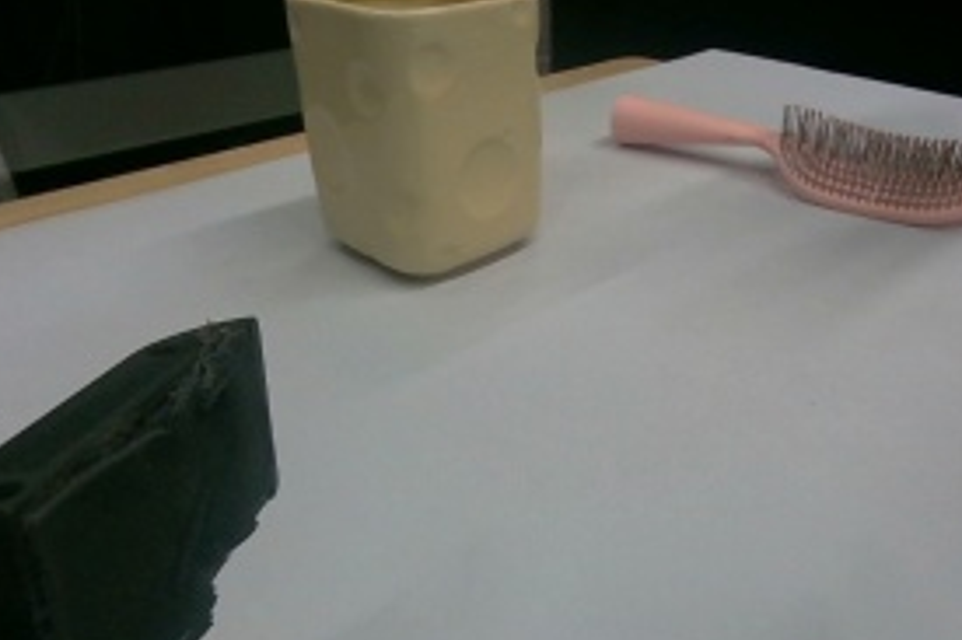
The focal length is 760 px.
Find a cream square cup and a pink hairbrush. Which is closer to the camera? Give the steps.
Cream square cup: at (421, 120), depth ≈ 28.2 cm
Pink hairbrush: at (837, 159), depth ≈ 41.9 cm
Depths: 28.2 < 41.9
Closer: cream square cup
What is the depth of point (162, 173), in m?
0.473
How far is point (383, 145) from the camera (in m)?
0.291
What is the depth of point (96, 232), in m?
0.364
